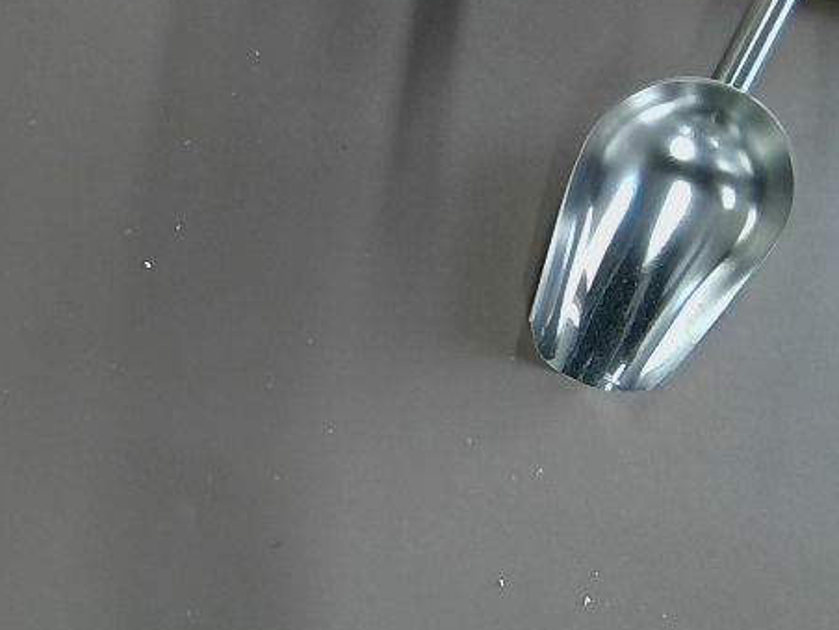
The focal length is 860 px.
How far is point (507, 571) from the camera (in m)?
0.40
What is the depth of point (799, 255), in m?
0.42
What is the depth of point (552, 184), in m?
0.42
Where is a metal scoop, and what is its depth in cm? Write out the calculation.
Pixel: (678, 196)
Opposite edges: (638, 93), (788, 210)
Size in the image = √((788 - 638)² + (210 - 93)²) = 190 px
Actual size ≈ 8.6 cm
Depth = focal length · actual size / size in the image = 860 · 8.6 / 190 = 38.9 cm
